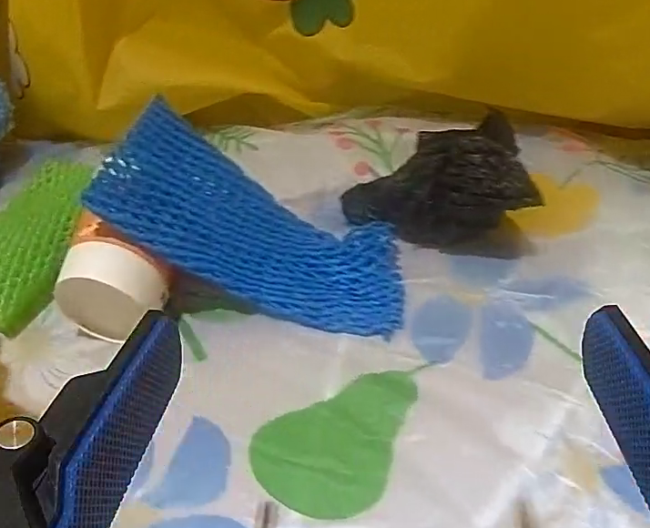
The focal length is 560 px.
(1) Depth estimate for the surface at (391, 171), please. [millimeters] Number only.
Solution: 366
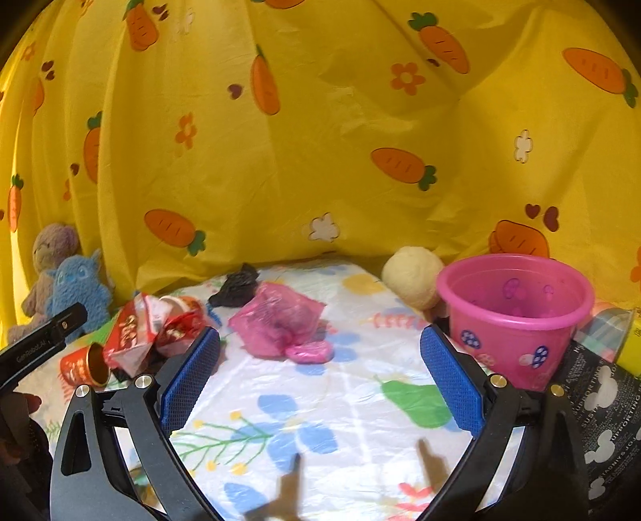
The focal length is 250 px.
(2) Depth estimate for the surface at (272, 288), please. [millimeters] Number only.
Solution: 301
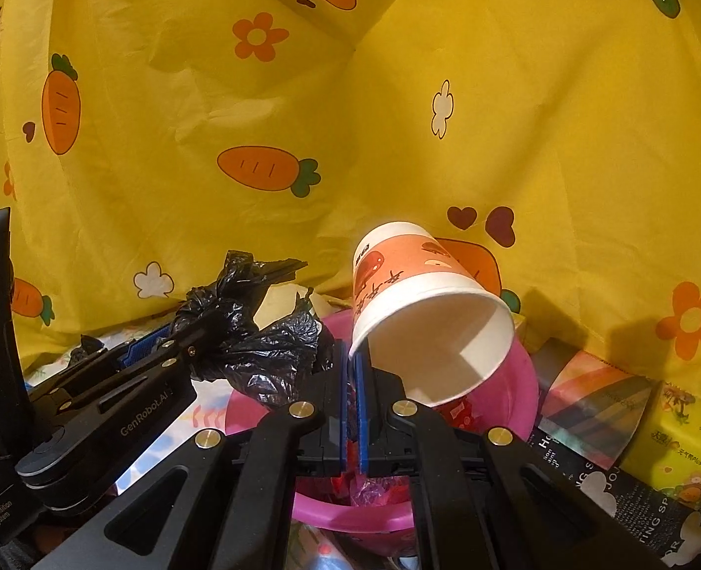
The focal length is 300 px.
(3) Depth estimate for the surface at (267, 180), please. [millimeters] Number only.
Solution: 476
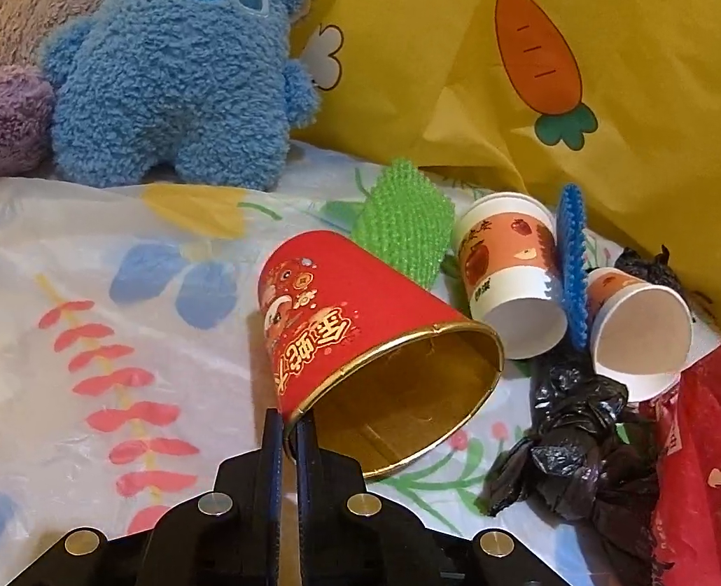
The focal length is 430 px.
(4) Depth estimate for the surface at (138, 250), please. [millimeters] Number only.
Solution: 197
